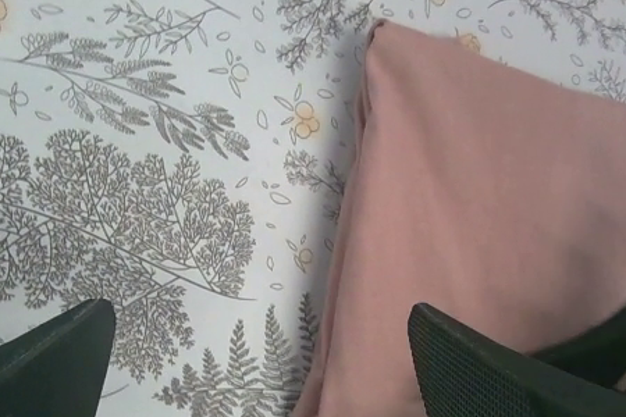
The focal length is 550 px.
Query: Could you tell me how far to the left or right the floral cloth @ [85, 104] is from the fingers in inches?
Result: Left: 3.0 in.
Query: camera to the floral cloth @ [85, 104] distance pls
Measure in inches.
Result: Approximately 9.2 in.
Query: From the jaws, how far left or right is the wrinkled pink cloth @ [515, 202] in inches?
Result: Right: 5.4 in.
Query: Give the along-axis distance from the fingertip plane to the wrinkled pink cloth @ [515, 202]. Measure in inches.
Result: Approximately 5.0 in.
